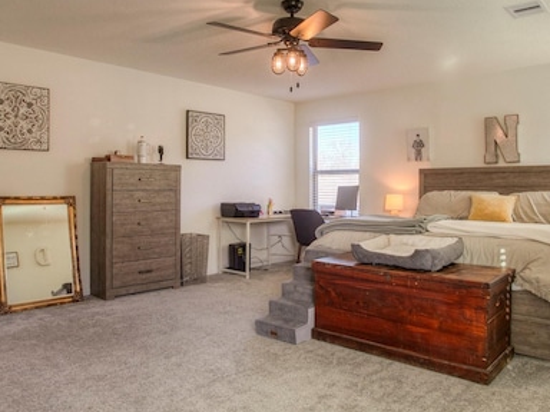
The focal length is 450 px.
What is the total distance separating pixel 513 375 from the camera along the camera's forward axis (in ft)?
8.69

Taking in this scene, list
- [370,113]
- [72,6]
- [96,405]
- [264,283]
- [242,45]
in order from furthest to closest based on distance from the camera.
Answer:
1. [370,113]
2. [264,283]
3. [242,45]
4. [72,6]
5. [96,405]

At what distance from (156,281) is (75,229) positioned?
1.01m

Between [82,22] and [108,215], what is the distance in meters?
1.84

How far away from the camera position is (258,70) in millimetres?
5170

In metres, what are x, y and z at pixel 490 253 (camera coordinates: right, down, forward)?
(1.53, 0.34, 3.11)

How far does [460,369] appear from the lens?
2.62m

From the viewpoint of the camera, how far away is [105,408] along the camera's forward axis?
2.38 meters

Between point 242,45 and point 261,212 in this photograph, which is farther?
point 261,212

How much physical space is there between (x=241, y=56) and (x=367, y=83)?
1.97 m

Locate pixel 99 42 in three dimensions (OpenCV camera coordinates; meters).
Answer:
(-1.65, -1.55, 4.30)

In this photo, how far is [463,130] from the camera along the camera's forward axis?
5.47m

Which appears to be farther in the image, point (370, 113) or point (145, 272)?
point (370, 113)

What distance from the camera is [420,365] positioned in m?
2.79

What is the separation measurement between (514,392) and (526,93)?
3.75m

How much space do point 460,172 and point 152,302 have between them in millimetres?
3849

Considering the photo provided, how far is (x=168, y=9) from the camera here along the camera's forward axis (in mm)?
3453

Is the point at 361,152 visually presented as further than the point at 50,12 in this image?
Yes

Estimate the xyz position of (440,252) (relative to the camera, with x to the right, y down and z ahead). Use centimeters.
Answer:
(108, 30, 287)

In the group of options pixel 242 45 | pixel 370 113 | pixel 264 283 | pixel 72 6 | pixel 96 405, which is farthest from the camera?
pixel 370 113

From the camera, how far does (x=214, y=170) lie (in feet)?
20.0

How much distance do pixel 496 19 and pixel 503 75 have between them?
185cm

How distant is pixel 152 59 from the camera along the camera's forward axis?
4.85m
